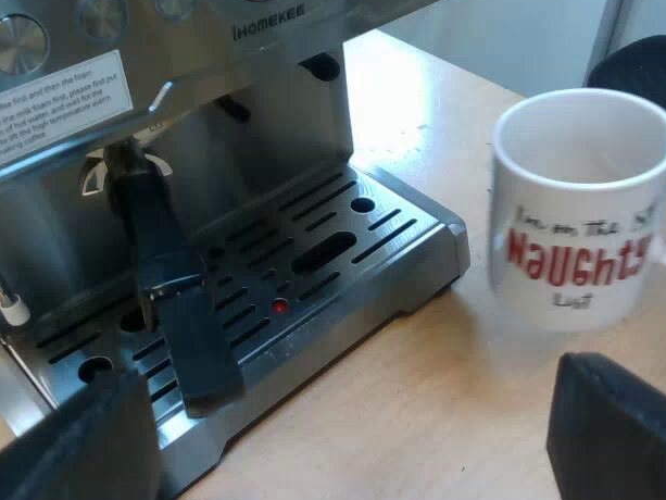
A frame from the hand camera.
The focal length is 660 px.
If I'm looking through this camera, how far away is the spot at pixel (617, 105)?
35.2 centimetres

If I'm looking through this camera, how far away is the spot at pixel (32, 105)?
22.6 centimetres

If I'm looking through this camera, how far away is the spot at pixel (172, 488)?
37.3 centimetres

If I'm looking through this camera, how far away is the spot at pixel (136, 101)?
25.4 centimetres

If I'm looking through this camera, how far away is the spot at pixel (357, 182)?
51.5 centimetres

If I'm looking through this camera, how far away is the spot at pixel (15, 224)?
35.4 centimetres

